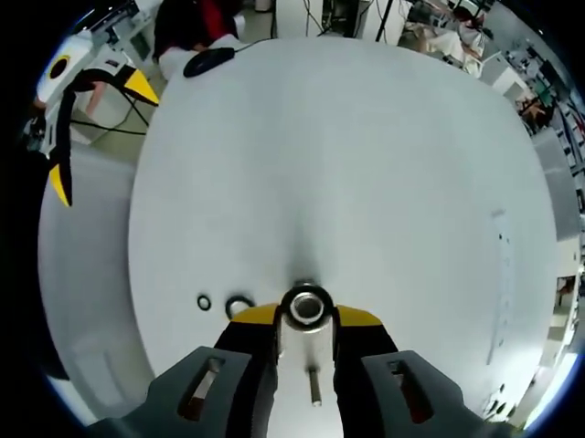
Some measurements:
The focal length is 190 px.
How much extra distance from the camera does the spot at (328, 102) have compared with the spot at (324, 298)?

109 millimetres behind.

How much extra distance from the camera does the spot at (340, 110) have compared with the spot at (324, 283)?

41 millimetres behind.

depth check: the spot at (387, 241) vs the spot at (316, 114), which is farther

The spot at (316, 114), I'd say.

